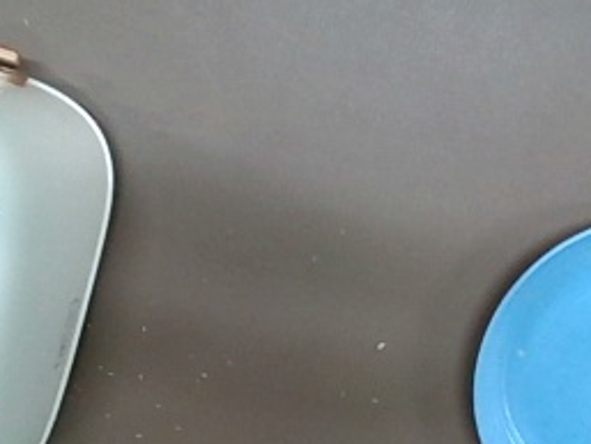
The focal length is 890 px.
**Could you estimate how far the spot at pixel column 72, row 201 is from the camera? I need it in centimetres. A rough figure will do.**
42 cm

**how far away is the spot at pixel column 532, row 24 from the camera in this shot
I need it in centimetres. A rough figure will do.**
48 cm

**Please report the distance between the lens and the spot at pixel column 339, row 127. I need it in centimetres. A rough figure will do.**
49 cm

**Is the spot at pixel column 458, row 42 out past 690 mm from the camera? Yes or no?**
No

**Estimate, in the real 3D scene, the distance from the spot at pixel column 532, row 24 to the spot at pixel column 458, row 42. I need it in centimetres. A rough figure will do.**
4 cm

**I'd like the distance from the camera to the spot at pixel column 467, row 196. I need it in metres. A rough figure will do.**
0.50 m

